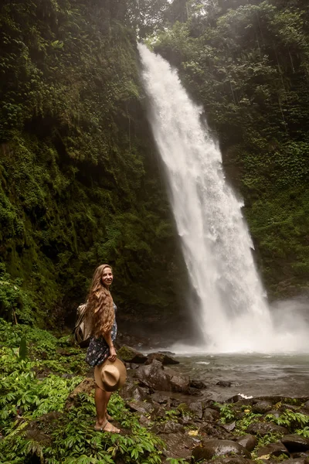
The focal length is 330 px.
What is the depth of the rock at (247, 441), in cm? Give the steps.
Endpoints: (239, 437), (254, 447)
Physical size ≈ 19.7 cm
Apparent size = √((254 − 239)² + (447 − 437)²) = 18 px
Depth = focal length × physical size / apparent size = 330 × 19.7 / 18 = 361.2 cm
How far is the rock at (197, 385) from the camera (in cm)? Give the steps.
Endpoints: (189, 383), (206, 386)
Physical size ≈ 33.3 cm
Apparent size = √((206 − 189)² + (386 − 383)²) = 17 px
Depth = focal length × physical size / apparent size = 330 × 33.3 / 17 = 646.4 cm
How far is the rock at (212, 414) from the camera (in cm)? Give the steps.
Endpoints: (202, 414), (219, 414)
Physical size ≈ 23.6 cm
Apparent size = 219 − 202 = 17 px
Depth = focal length × physical size / apparent size = 330 × 23.6 / 17 = 458.1 cm
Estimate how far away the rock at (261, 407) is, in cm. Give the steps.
Endpoints: (252, 407), (272, 407)
Physical size ≈ 28.6 cm
Apparent size = 272 − 252 = 20 px
Depth = focal length × physical size / apparent size = 330 × 28.6 / 20 = 471.9 cm
